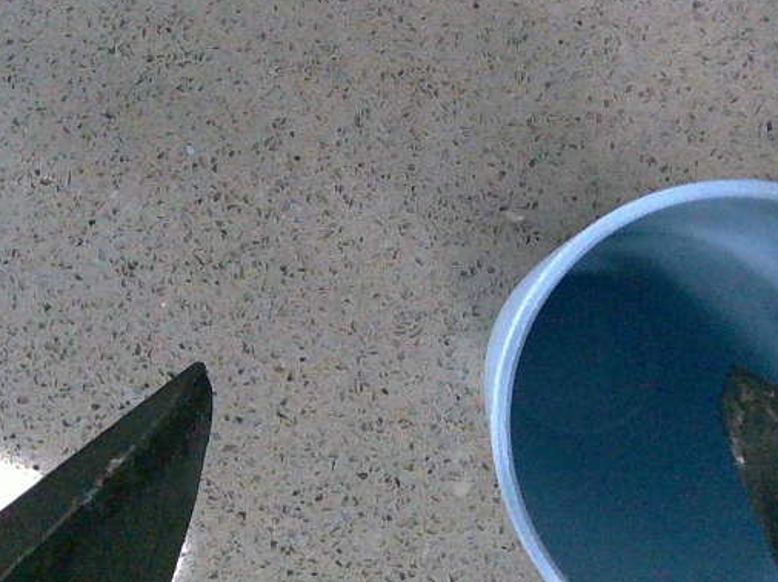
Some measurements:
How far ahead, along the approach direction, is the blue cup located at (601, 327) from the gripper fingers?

8.3 centimetres

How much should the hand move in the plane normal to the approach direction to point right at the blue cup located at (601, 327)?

5.6 centimetres to the right, then 4.9 centimetres down

